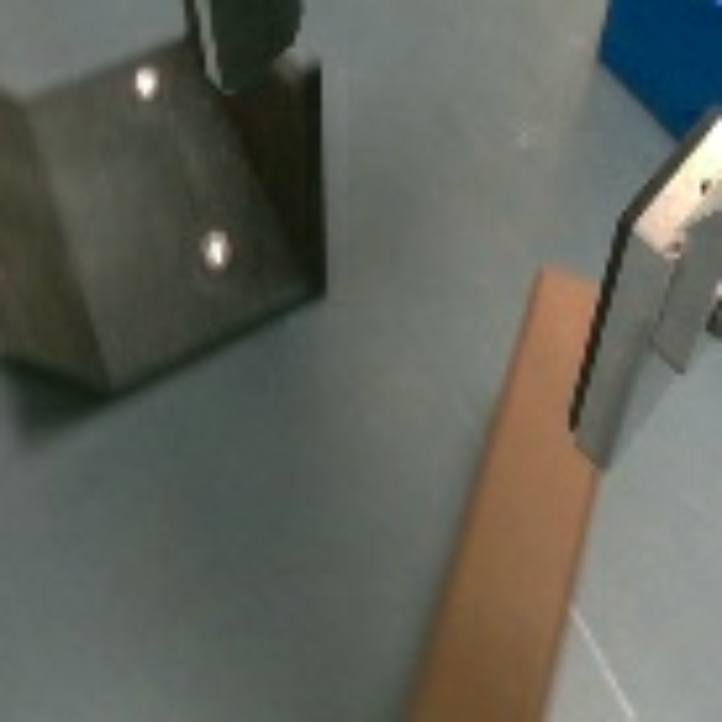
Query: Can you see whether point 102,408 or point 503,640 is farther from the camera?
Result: Point 102,408.
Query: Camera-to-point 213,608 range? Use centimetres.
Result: ~23.7 cm.
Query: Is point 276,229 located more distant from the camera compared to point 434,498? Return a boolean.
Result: True
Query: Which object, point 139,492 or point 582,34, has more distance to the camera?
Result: Point 582,34.
